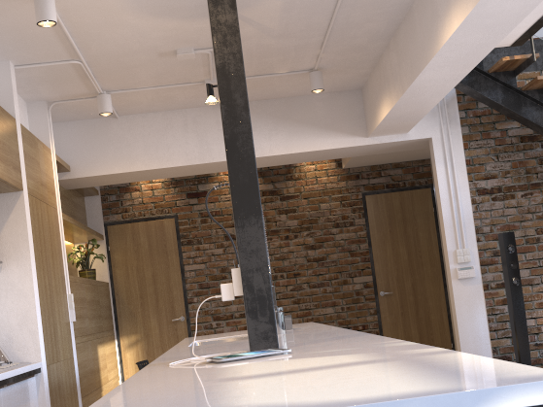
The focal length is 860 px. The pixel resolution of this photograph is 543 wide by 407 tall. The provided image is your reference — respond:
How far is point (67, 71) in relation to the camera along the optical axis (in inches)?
243

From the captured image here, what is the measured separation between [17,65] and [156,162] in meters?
1.99

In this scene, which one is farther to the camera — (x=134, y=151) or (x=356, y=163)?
(x=356, y=163)

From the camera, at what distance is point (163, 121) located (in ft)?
25.3

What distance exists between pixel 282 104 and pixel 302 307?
2550mm

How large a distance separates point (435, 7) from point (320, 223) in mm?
4565

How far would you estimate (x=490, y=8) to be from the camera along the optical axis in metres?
4.46

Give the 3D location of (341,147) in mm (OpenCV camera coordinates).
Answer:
(629, -504, 7770)

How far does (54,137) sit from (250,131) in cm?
501

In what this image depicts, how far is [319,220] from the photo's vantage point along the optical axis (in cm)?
945

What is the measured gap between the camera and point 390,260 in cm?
943

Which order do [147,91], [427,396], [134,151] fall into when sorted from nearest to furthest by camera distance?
[427,396] → [147,91] → [134,151]

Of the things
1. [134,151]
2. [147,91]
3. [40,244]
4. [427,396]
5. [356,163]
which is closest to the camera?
[427,396]

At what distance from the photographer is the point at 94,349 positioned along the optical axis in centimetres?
769

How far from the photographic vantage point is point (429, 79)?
5.84 metres

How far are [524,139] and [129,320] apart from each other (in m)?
4.45

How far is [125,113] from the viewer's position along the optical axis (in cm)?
763

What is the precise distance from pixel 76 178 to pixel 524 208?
4019 millimetres

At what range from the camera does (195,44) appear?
5.92 m

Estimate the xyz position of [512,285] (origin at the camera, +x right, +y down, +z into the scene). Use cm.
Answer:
(205, 69, 728)

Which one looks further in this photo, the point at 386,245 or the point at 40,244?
the point at 386,245

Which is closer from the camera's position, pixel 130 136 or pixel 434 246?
pixel 130 136

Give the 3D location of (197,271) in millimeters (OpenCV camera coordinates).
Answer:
(-801, 740, 9328)
